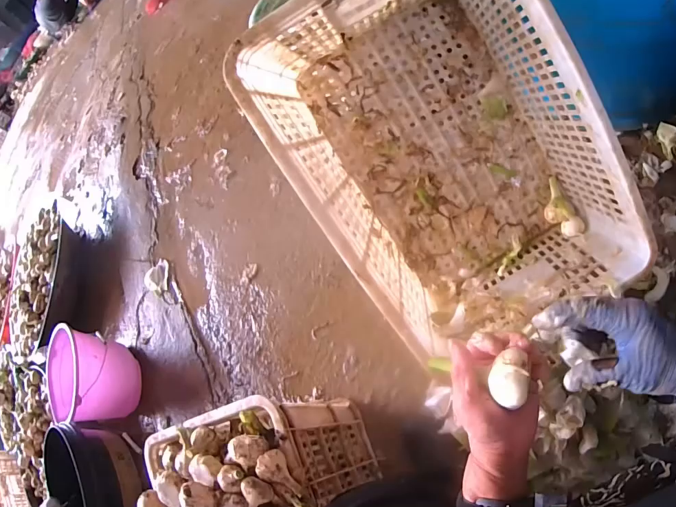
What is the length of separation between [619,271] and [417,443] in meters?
0.476

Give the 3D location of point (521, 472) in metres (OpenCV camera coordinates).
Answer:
(0.148, 0.191, 0.302)

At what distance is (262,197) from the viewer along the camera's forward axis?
1034mm

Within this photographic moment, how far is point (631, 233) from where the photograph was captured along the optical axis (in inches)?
18.05

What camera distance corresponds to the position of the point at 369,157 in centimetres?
69.4

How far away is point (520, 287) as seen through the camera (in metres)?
0.589

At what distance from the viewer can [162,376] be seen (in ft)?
3.299

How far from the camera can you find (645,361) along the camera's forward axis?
0.232 metres

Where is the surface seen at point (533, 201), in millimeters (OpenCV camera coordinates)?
(338, -97, 682)

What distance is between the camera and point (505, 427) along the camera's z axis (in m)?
0.307

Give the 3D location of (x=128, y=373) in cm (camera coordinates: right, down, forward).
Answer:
(-57.7, 27.9, 97.9)

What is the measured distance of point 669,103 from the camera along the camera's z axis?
601 mm

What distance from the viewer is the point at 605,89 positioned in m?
0.629
